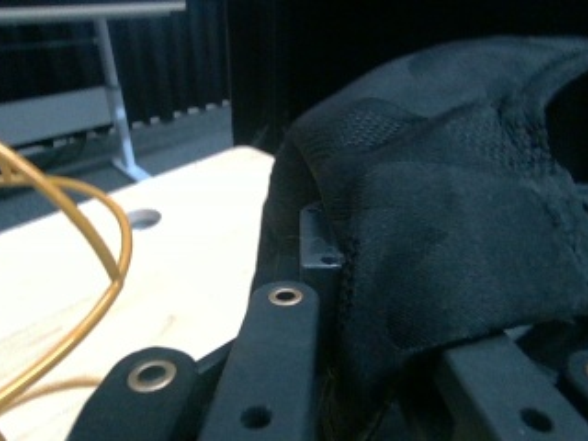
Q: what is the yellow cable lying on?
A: it's lying on the light wooden tabletop.
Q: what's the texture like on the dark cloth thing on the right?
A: woven and mesh-like
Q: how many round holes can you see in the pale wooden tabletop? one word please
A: one
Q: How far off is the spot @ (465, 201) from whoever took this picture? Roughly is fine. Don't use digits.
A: Seventy-one millimetres.
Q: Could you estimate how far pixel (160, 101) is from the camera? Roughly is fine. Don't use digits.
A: Two thousand three hundred thirty-nine millimetres.
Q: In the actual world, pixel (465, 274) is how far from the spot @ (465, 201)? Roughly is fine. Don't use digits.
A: Fourteen millimetres.
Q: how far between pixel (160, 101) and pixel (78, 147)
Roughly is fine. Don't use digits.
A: Five hundred thirty-three millimetres.
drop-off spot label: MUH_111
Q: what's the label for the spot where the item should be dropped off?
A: the drop-off spot is labelled MUH_111.
